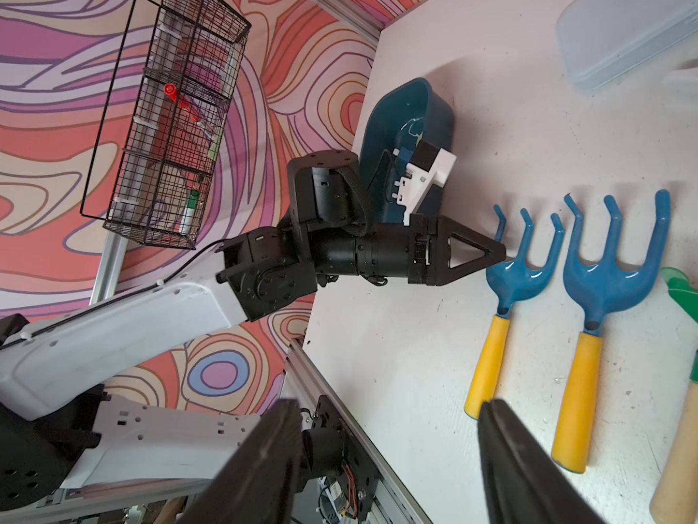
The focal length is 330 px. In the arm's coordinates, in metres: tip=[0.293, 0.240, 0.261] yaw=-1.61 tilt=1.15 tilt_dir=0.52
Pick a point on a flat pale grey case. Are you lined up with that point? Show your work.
Flat pale grey case: pixel (675, 9)
Where the gripper would land if lowered straight down: (657, 404)
Gap right in the image ≈ 0.093 m
Gap up in the image ≈ 0.272 m
Image right, in the arm's axes = (cos(yaw), sin(yaw)) = (cos(-1.61), sin(-1.61)) = (-0.039, -0.999)
Image up, in the arm's axes = (-sin(yaw), cos(yaw)) = (0.999, -0.039)
Move = gap right * image right + gap up * image up = 0.093 * (-0.039, -0.999) + 0.272 * (0.999, -0.039) = (0.268, -0.104) m
New position = tip + move = (0.293, 0.240) + (0.268, -0.104) = (0.561, 0.136) m
Length of the move = sqrt(0.268^2 + (-0.104)^2) = 0.287 m
Lined up (within 0.02 m)? 0.287 >= 0.02, so no
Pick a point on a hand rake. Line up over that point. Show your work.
Hand rake: pixel (514, 285)
Where the gripper would land if lowered straight down: (657, 404)
Gap right in the image ≈ -0.098 m
Gap up in the image ≈ 0.104 m
Image right, in the arm's axes = (cos(yaw), sin(yaw)) = (cos(-1.61), sin(-1.61)) = (-0.039, -0.999)
Image up, in the arm's axes = (-sin(yaw), cos(yaw)) = (0.999, -0.039)
Move = gap right * image right + gap up * image up = -0.098 * (-0.039, -0.999) + 0.104 * (0.999, -0.039) = (0.108, 0.094) m
New position = tip + move = (0.293, 0.240) + (0.108, 0.094) = (0.401, 0.334) m
Length of the move = sqrt(0.108^2 + 0.094^2) = 0.143 m
Lined up before moving (within 0.02 m)? 0.143 >= 0.02, so no
